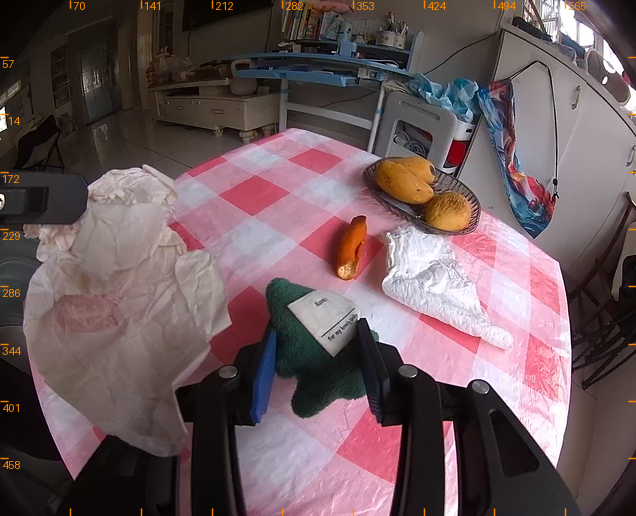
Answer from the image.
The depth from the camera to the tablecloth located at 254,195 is 25cm.
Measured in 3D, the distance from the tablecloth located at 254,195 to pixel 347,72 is 81cm.
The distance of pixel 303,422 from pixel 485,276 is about 21cm.
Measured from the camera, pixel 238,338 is 15cm away.
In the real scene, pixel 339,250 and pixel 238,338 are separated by 10cm, point to point.
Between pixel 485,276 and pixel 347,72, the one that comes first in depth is pixel 485,276.
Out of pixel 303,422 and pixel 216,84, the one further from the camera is pixel 216,84.
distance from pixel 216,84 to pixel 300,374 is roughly 174cm
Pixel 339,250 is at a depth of 19cm.
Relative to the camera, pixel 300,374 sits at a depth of 10cm.
